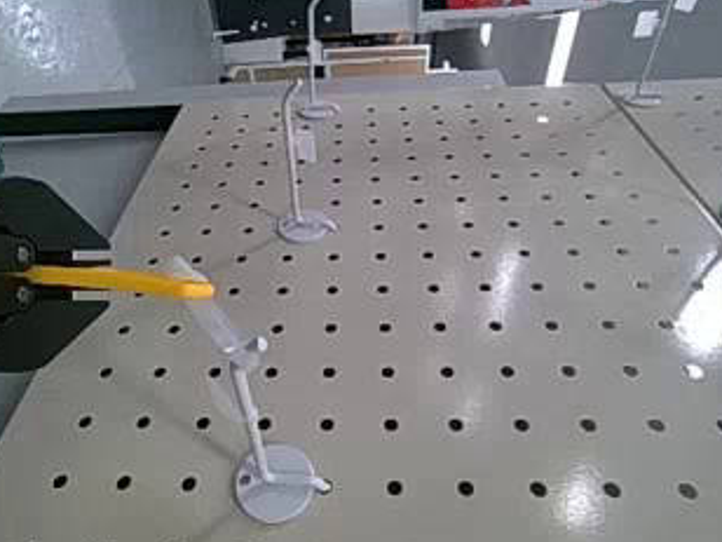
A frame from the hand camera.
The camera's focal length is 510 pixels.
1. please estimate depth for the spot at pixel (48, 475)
0.21 m
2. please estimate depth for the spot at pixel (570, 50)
2.94 m
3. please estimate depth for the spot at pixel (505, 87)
0.49 m
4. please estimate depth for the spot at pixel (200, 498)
0.20 m
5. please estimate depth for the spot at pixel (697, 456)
0.22 m
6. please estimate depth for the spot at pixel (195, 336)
0.27 m
